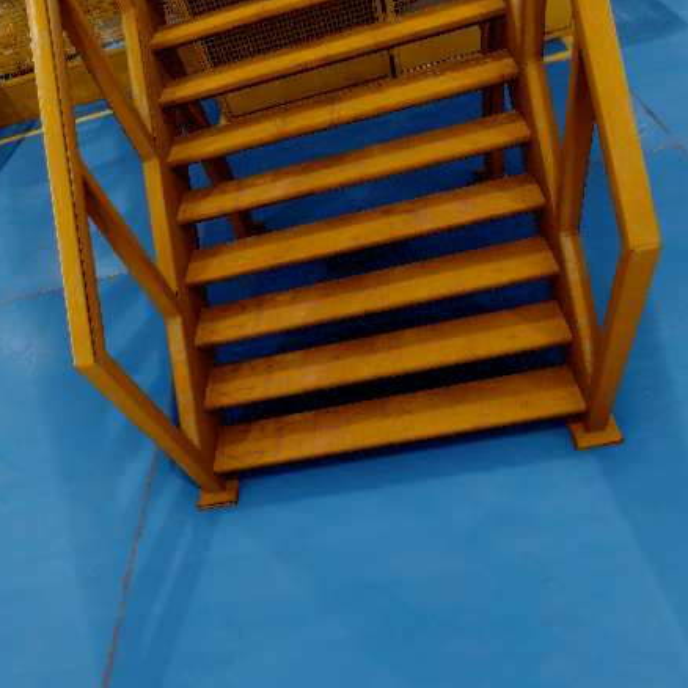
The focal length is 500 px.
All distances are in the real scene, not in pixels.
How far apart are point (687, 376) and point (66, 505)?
3712 mm

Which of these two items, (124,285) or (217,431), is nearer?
(217,431)

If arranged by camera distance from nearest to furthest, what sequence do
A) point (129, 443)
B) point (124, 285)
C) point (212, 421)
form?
1. point (212, 421)
2. point (129, 443)
3. point (124, 285)

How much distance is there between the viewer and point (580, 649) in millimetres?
1922

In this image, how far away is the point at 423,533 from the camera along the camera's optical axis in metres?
2.42

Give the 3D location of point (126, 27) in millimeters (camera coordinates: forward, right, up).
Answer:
(3166, -1235, 1784)

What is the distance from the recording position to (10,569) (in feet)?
9.49

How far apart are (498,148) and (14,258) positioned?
4.96 metres

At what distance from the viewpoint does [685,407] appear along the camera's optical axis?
99.6 inches

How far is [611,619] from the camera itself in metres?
1.97

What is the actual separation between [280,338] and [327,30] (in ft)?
13.0

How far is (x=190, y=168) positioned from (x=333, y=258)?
2.61 metres

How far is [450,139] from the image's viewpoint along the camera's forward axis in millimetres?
2896

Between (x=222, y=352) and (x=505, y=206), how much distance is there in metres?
2.14

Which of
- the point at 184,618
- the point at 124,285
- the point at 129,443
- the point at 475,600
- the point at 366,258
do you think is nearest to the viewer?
the point at 475,600

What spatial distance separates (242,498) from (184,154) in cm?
202

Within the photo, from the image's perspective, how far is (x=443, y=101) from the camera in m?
5.42

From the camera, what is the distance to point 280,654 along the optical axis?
220 centimetres

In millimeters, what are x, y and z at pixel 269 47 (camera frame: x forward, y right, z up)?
(5948, -795, 3185)

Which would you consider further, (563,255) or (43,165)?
(43,165)

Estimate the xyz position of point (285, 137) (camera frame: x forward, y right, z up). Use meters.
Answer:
(3.02, -0.32, 1.15)

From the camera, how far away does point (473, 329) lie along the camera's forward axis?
2.72 m
